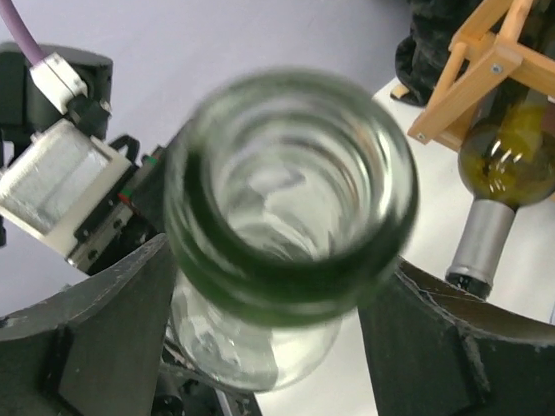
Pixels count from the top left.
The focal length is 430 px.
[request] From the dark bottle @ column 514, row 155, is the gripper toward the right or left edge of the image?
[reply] Left
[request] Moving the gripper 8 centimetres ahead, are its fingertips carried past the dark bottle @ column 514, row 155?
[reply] No
